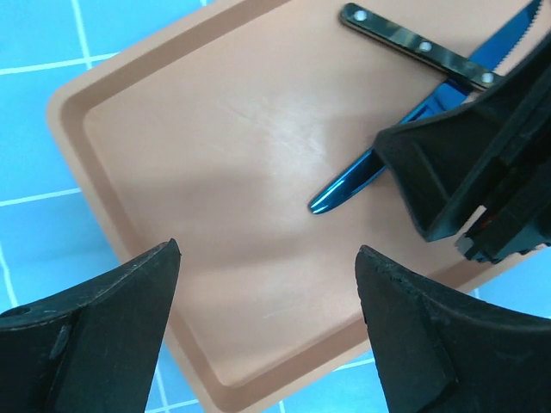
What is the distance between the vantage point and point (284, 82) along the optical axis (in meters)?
0.217

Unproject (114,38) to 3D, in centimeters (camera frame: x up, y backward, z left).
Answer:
(11.1, -21.8, 10.1)

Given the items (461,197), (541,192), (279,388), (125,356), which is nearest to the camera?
(125,356)

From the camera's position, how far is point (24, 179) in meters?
0.218

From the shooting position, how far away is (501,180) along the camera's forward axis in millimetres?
141

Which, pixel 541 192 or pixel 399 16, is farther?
pixel 399 16

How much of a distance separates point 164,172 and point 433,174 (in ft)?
0.509

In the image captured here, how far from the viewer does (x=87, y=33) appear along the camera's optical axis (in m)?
0.216

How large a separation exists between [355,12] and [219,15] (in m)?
0.087

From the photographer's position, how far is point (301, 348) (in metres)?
0.228

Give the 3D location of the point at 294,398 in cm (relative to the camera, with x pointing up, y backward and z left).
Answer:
(-14.1, -24.8, -1.8)

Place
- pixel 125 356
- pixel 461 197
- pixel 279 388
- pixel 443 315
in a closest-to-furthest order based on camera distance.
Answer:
pixel 443 315 → pixel 125 356 → pixel 461 197 → pixel 279 388

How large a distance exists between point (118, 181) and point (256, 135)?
0.091 metres

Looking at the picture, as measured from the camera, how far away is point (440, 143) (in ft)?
0.538

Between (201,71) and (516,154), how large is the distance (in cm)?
17.5

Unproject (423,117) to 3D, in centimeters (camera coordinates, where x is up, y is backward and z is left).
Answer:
(6.1, -22.2, -10.2)

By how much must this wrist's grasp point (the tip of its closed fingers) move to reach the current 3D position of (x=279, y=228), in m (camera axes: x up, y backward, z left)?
(0.006, -0.073, -0.008)

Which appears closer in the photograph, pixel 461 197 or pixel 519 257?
pixel 461 197

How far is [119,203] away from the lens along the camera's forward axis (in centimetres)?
20.8

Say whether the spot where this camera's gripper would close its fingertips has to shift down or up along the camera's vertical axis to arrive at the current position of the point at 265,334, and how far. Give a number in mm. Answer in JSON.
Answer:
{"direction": "down", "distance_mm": 65}

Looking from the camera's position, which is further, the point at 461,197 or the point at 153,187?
the point at 153,187

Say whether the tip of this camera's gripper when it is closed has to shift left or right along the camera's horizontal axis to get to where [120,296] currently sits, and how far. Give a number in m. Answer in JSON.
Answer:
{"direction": "left", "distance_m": 0.040}

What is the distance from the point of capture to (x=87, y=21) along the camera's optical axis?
0.215m

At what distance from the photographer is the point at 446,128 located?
16.0cm

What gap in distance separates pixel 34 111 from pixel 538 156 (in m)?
0.273

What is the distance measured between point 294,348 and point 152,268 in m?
0.143

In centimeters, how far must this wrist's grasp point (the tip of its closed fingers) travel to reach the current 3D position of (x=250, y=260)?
7.5
